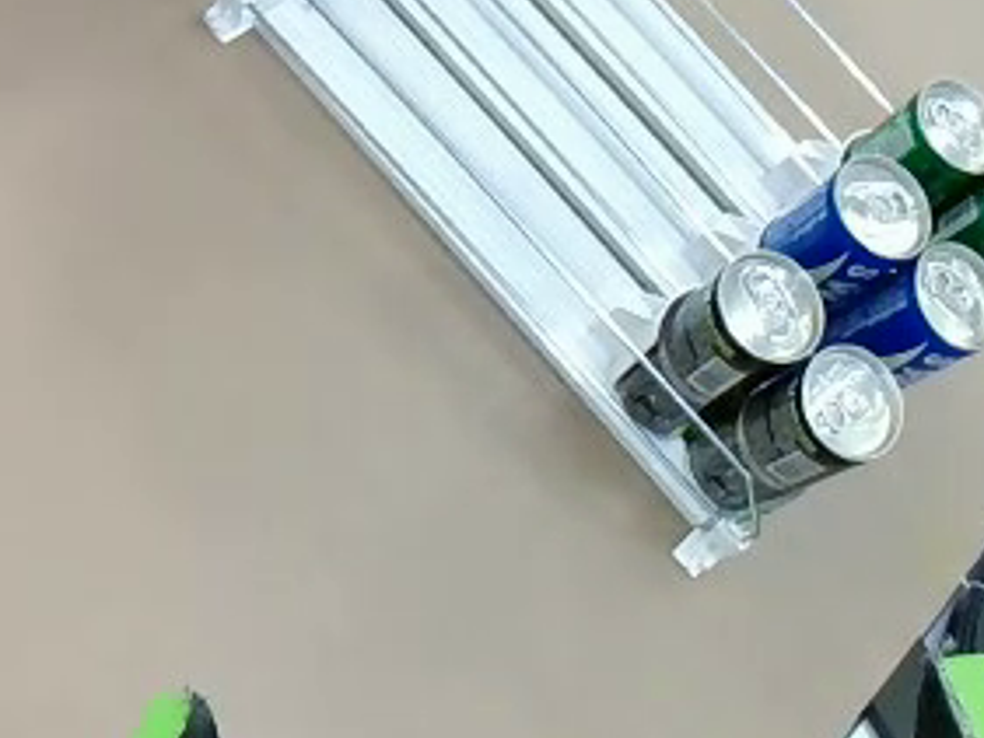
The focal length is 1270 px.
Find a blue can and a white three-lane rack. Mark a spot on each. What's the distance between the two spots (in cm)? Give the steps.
Blue can: pixel (852, 232), depth ≈ 54.0 cm
White three-lane rack: pixel (470, 29), depth ≈ 67.5 cm
Offset across the image ≈ 20.8 cm
Depth offset = 67.5 − 54.0 = 13.5 cm
Total distance = √(offset across the image² + depth offset²) = √(20.8² + 13.5²) = 24.8 cm
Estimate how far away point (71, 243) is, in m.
0.576
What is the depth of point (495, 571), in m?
0.590
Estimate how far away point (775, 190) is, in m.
0.700
